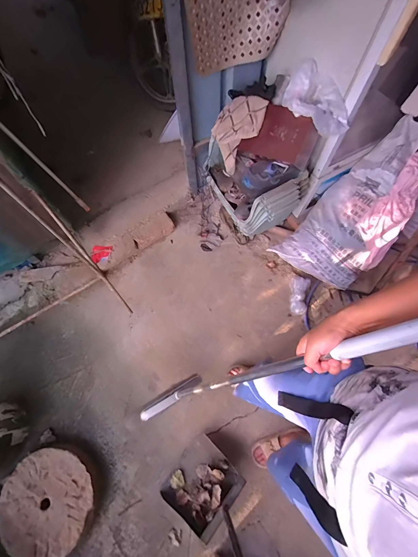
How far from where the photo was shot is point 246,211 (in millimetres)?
1240

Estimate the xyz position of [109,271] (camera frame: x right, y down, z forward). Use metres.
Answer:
(-0.556, -0.037, 1.499)

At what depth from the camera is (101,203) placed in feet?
5.280

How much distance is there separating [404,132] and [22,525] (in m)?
2.053

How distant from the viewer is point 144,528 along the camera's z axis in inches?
40.85

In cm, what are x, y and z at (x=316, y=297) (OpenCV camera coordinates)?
(55.6, 9.8, 139.2)

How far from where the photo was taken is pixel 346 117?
93.4 centimetres

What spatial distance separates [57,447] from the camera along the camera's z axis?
1.062m

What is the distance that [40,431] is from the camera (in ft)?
3.716

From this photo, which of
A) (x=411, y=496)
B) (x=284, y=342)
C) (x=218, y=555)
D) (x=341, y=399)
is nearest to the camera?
(x=411, y=496)

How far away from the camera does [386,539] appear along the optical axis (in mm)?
244

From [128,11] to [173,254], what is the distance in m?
1.428

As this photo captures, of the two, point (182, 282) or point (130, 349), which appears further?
point (182, 282)

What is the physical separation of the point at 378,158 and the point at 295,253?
525mm

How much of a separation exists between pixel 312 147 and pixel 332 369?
37.73 inches

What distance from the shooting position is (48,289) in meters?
1.366

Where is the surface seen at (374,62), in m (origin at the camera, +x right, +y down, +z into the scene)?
(0.487, -0.635, 0.791)

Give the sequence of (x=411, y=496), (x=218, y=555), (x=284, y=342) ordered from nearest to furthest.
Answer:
(x=411, y=496) → (x=218, y=555) → (x=284, y=342)

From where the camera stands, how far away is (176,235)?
5.145ft

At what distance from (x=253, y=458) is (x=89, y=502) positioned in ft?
2.120

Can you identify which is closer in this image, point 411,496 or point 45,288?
point 411,496

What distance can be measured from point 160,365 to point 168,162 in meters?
1.247

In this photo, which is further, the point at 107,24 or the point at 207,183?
the point at 107,24
